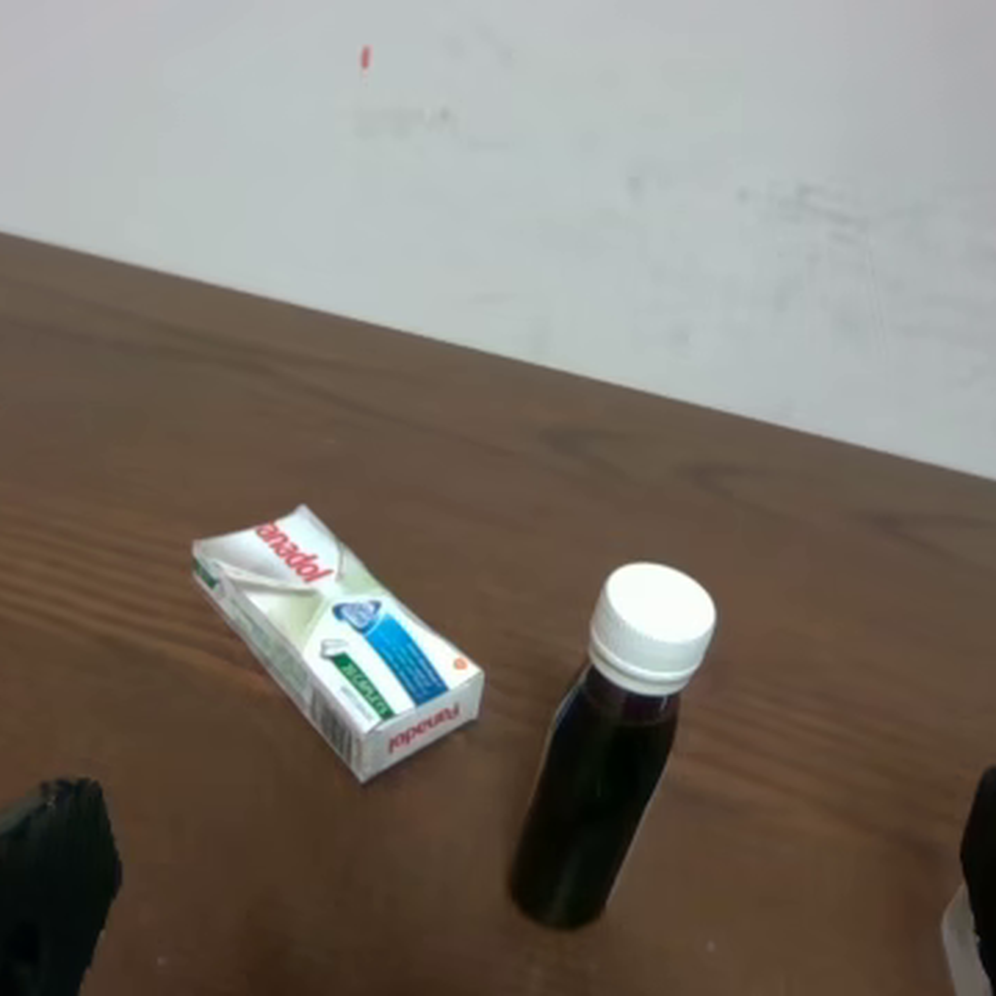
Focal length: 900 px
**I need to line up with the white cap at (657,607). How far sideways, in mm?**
35 right

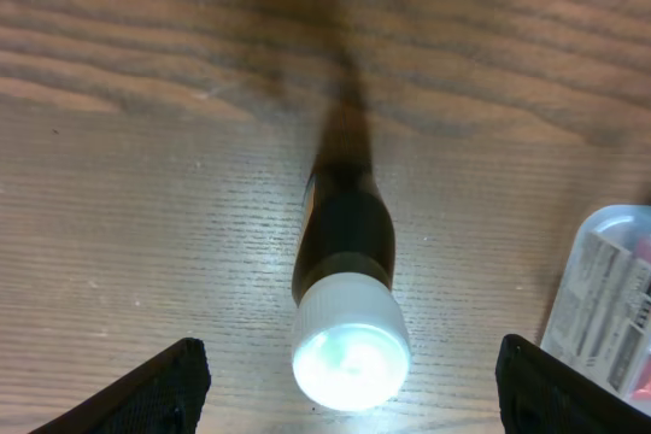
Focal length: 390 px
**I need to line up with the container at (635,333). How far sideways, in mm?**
126 right

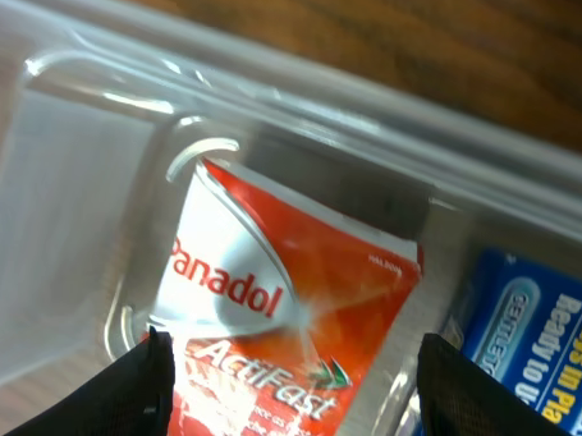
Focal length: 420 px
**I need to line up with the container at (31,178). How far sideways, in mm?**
73 left

